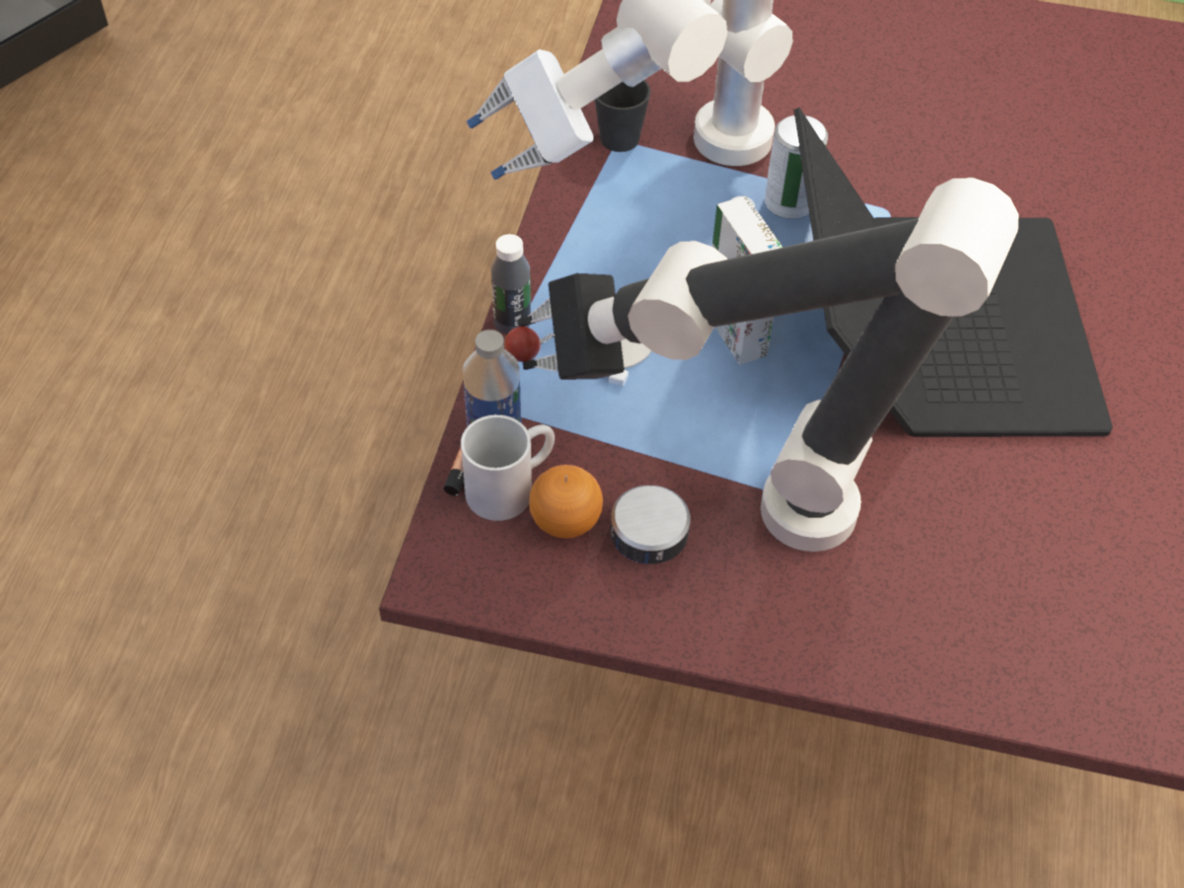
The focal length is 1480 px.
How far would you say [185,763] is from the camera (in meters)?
2.092

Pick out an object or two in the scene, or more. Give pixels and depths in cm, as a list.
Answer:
- ball (523, 343): 161.8 cm

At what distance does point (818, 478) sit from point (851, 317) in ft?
0.702

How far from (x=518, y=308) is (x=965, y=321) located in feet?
1.773

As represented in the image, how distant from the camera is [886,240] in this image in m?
1.269

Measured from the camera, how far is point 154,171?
111.20 inches

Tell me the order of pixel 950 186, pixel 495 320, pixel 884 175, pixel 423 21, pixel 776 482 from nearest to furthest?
pixel 950 186
pixel 776 482
pixel 495 320
pixel 884 175
pixel 423 21

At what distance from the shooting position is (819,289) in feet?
4.334

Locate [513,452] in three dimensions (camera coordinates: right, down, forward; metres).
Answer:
(-0.086, 0.009, 1.626)

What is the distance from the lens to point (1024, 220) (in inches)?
74.59

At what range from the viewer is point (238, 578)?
89.70 inches

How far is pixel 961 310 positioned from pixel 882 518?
1.404ft

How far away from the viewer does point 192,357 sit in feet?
8.351

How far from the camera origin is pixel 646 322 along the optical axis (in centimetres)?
144.0

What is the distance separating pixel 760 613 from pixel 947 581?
0.681ft

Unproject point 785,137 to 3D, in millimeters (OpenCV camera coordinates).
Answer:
(239, -377, 1818)

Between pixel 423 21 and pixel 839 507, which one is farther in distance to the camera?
pixel 423 21
